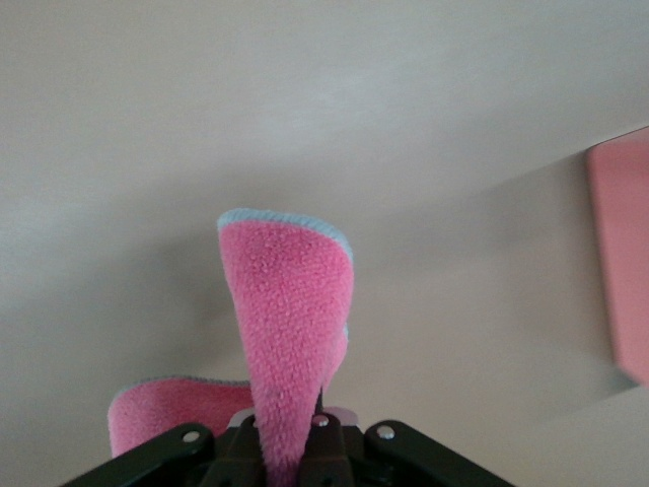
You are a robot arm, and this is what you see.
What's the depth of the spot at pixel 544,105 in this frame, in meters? About 0.422 m from the camera.
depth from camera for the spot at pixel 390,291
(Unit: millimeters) 452 mm from the camera.
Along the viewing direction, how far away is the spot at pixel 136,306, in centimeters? The camera is 42.2 cm from the spot at pixel 136,306.
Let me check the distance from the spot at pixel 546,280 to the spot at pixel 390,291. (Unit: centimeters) Approximately 19.3 cm.
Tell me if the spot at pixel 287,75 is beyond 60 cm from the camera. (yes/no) no
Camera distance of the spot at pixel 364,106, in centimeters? 39.9 cm or so.
